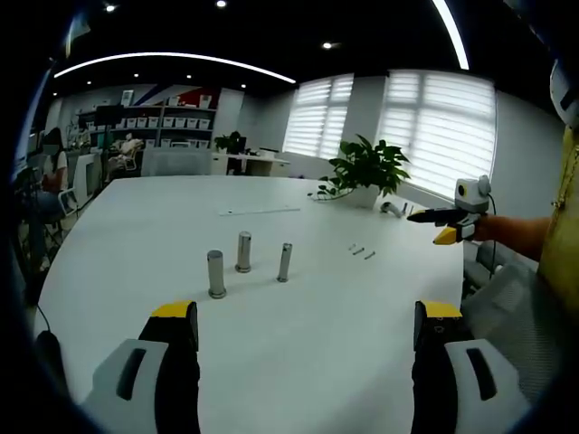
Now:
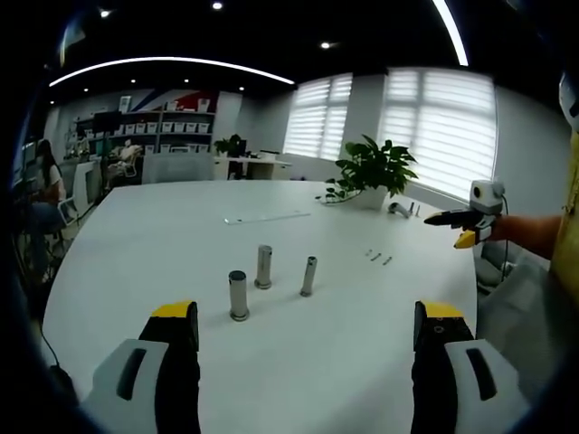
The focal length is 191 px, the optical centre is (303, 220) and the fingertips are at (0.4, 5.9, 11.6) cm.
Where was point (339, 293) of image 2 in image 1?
[317, 281]
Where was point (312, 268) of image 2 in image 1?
[287, 254]
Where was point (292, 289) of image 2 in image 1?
[270, 274]
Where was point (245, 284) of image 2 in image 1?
[222, 263]
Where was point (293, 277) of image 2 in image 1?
[272, 263]
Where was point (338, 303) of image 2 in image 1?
[314, 290]
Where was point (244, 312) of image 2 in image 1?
[221, 290]
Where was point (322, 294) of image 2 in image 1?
[299, 281]
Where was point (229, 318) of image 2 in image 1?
[207, 296]
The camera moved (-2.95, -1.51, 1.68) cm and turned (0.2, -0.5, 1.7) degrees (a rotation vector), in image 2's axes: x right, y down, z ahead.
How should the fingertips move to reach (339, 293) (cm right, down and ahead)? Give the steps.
In image 1: (317, 281)
Lens distortion: too large to triangulate
Estimated depth ≈ 28.5 cm
Right of the camera ≈ 5.8 cm
Down from the camera ≈ 11.6 cm
From the fingertips = (right, down, depth) − fingertips = (5.8, 11.6, 28.5) − (0.4, 5.9, 11.6) = (5.4, 5.7, 16.9) cm
Between the fingers? no
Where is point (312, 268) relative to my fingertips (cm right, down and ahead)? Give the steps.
In image 1: (287, 254)
Lens distortion: small
Corrected for the turn = (287, 254) rotated by (-0.2, 0.5, -1.7) degrees = (290, 255)
Parallax in x = 290 − 312 = -22 px
Pixels from centre = 290 − 303 = -13 px
Depth = (focal length × move right − pixels from centre × move ahead) ÷ parallax = (191 × (-2.95) − (-13) × 1.68) ÷ (-22) = (-563.45 − (-21.84)) ÷ (-22) = -541.61 ÷ (-22) = 24.6 cm
Right of the camera ≈ 1.2 cm
Down from the camera ≈ 6.4 cm
From the fingertips = (right, down, depth) − fingertips = (1.2, 6.4, 24.6) − (0.4, 5.9, 11.6) = (0.8, 0.5, 13.0) cm
Between the fingers? no
